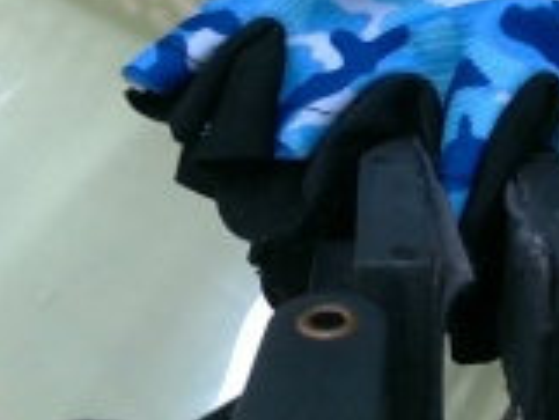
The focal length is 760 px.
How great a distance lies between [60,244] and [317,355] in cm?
21.0

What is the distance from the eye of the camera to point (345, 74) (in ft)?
0.362

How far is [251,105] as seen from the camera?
0.369ft

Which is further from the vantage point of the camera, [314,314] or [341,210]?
[341,210]

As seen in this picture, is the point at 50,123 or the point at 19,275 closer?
the point at 19,275

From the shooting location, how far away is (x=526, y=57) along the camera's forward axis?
9.5 cm

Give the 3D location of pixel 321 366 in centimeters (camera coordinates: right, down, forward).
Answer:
(0.4, 1.3, 6.4)

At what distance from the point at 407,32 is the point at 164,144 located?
179mm

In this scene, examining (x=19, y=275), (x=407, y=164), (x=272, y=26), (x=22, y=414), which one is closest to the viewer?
(x=407, y=164)

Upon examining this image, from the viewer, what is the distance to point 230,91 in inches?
4.57

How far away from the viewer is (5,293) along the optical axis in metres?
0.257

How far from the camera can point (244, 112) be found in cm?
11.2

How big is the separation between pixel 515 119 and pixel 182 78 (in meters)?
0.060

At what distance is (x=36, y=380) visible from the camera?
9.52 inches

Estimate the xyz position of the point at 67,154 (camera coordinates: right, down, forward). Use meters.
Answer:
(-0.073, -0.020, 0.278)

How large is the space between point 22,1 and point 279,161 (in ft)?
0.788

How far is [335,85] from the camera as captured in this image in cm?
11.1

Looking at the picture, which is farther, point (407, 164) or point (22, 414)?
point (22, 414)

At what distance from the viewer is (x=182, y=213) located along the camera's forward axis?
26.1 centimetres

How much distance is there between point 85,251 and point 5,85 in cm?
8.1

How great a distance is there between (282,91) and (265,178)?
14 millimetres

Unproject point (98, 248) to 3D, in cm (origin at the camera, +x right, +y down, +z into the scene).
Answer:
(-5.7, 1.2, 26.0)

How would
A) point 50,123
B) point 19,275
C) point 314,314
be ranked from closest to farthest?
point 314,314
point 19,275
point 50,123
